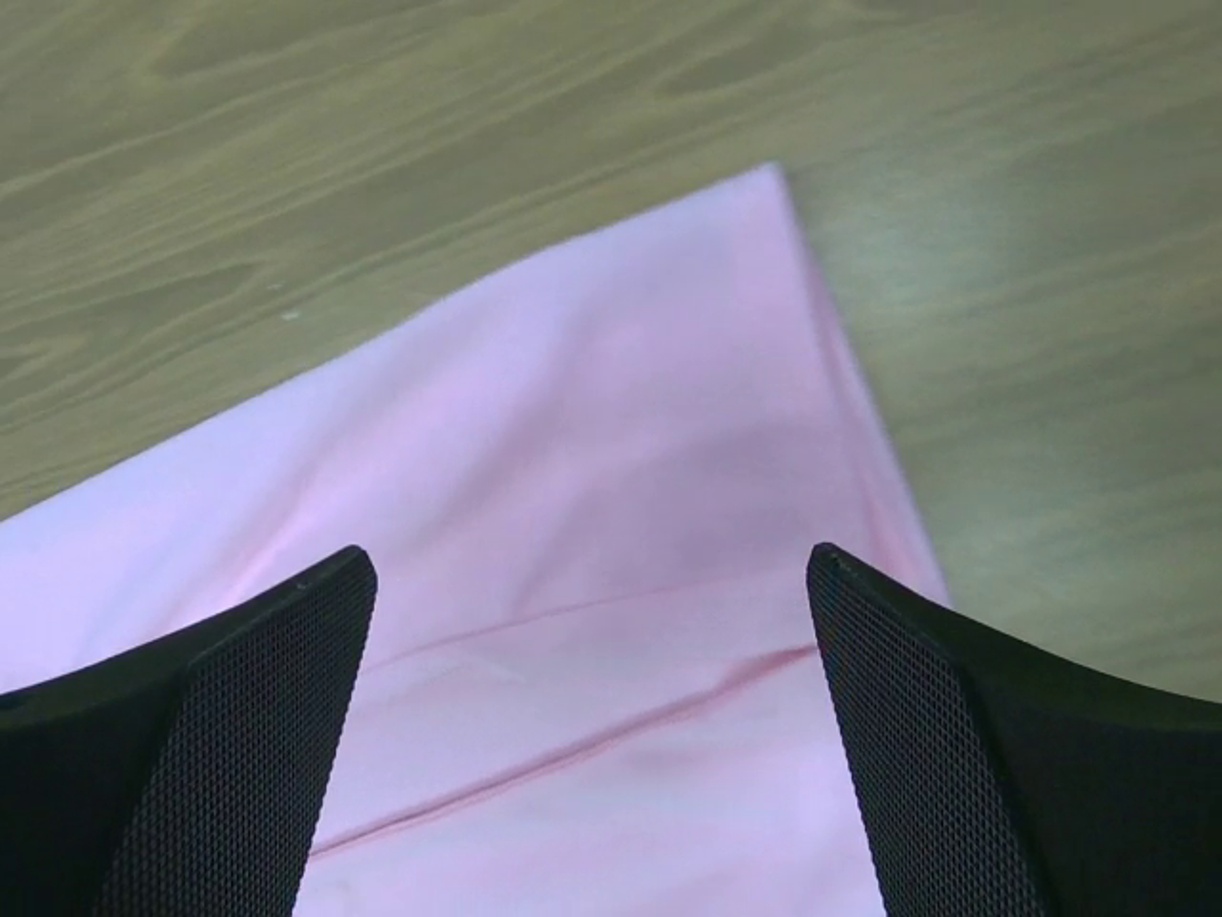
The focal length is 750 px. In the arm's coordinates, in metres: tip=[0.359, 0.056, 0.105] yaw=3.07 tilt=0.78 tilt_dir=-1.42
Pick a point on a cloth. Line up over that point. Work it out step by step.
Cloth: pixel (592, 463)
Going straight down, the gripper lands at: (658, 491)
Offset right in the picture: about -0.022 m
Offset up in the picture: about 0.008 m
Picture right, in the arm's axes = (cos(yaw), sin(yaw)) = (cos(3.07), sin(3.07)) = (-0.997, 0.072)
Picture up, in the arm's axes = (-sin(yaw), cos(yaw)) = (-0.072, -0.997)
Move = offset right * picture right + offset up * picture up = -0.022 * (-0.997, 0.072) + 0.008 * (-0.072, -0.997) = (0.021, -0.010) m
Goal = tip + move = (0.359, 0.056) + (0.021, -0.010) = (0.380, 0.046) m
Length of the move = sqrt(0.021^2 + (-0.010)^2) = 0.023 m
Lined up to begin with (within 0.02 m)? 0.023 >= 0.02, so no
